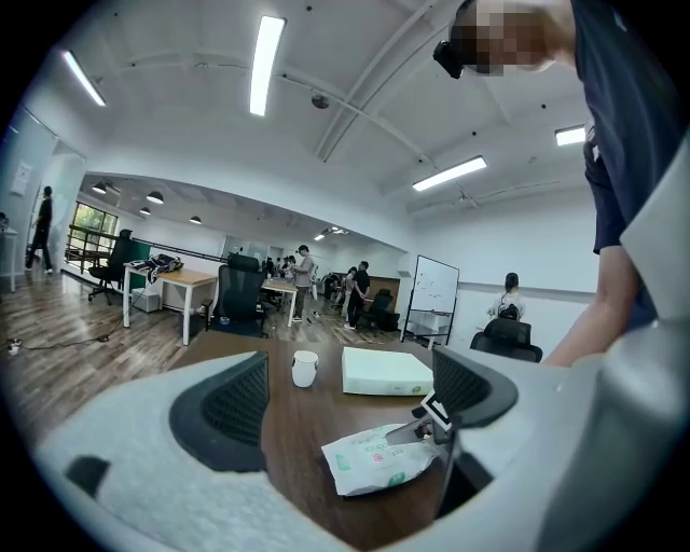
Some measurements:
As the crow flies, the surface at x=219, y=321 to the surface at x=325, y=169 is 3.2 metres.
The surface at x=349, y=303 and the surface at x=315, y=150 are 3.4 metres apart.
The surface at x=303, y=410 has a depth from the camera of 0.3 metres.
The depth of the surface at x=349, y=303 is 3.7 metres.
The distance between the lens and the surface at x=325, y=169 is 3.0 metres.
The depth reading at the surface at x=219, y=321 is 1.3 metres.
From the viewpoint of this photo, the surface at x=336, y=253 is 5.2 metres away.
